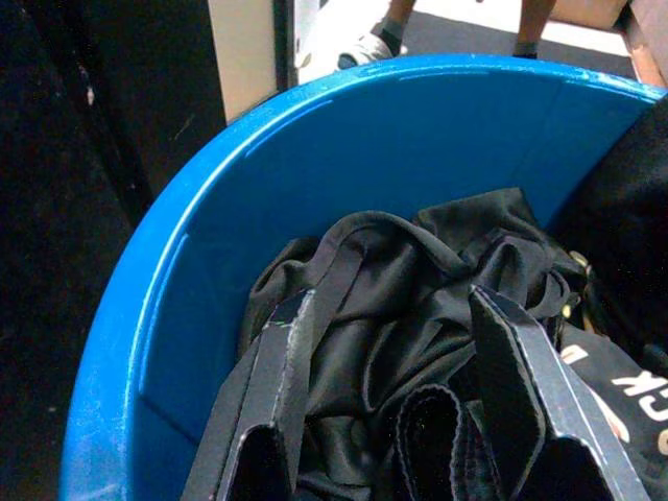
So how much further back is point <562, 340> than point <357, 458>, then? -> 45 millimeters
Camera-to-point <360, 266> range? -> 201 millimeters
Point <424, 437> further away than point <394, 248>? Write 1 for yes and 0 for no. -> 0
